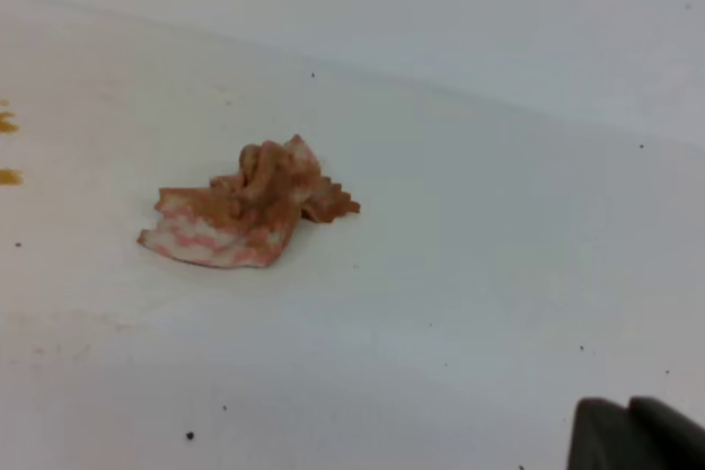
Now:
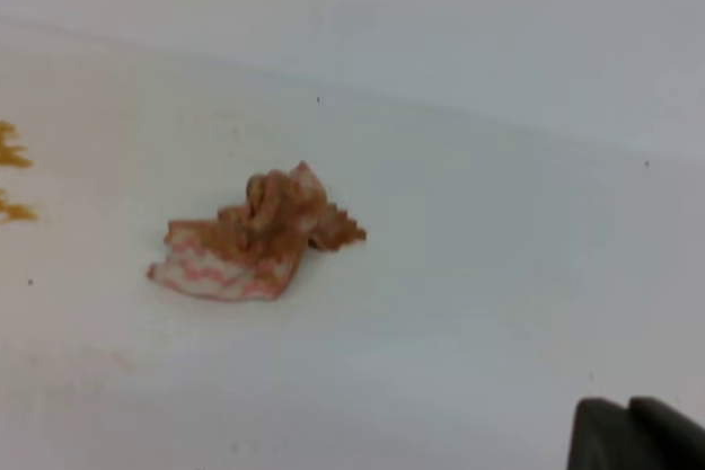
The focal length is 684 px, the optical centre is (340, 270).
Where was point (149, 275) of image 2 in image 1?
[139, 241]
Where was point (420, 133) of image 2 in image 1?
[414, 110]
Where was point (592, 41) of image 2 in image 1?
[588, 20]
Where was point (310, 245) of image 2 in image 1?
[304, 215]
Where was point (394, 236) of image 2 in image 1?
[387, 210]
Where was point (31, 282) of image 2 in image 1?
[19, 244]
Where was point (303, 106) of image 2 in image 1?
[297, 80]
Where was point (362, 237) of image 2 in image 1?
[356, 210]
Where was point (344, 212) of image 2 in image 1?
[338, 185]
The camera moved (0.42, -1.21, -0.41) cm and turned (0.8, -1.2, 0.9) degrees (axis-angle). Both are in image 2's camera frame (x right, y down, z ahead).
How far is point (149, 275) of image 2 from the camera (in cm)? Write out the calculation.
In image 1: (139, 241)
Lens distortion: small
Without the rotation = (139, 241) rotated by (-0.8, 1.2, -0.9) degrees = (154, 254)
Parallax in y = 254 - 275 = -21 px
Pixels from centre = 254 - 270 = -16 px
Depth = (focal length * move down - pixels from centre * move ahead) / parallax = (684 * (-1.21) - (-16) * (-0.41)) / (-21) = (-827.64 - 6.56) / (-21) = -834.2 / (-21) = 39.7 cm
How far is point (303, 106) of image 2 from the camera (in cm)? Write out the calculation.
In image 1: (297, 80)
Lens distortion: small
Without the rotation = (297, 80) rotated by (-0.8, 1.2, -0.9) degrees = (309, 91)
Parallax in y = 91 - 106 = -15 px
Pixels from centre = 91 - 270 = -179 px
Depth = (focal length * move down - pixels from centre * move ahead) / parallax = (684 * (-1.21) - (-179) * (-0.41)) / (-15) = (-827.64 - 73.39) / (-15) = -901.03 / (-15) = 60.1 cm
